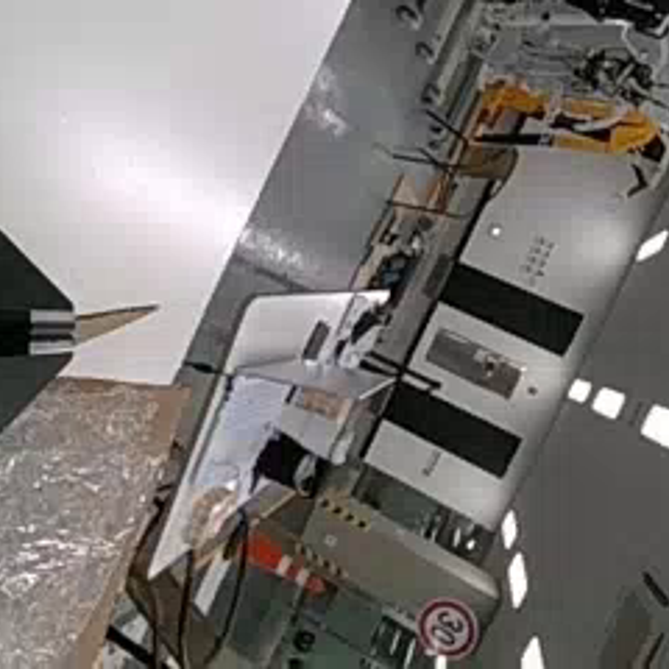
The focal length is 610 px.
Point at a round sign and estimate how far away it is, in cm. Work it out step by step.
Location: (447, 623)
Endpoints: (419, 629), (478, 629)
Apparent span = 478 − 419 = 59 px
Real span ≈ 44.5 cm
Depth = focal length × real span / apparent span = 610 × 44.5 / 59 = 460.1 cm
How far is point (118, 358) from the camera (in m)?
0.526
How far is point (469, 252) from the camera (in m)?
10.572
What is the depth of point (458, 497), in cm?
1058.1
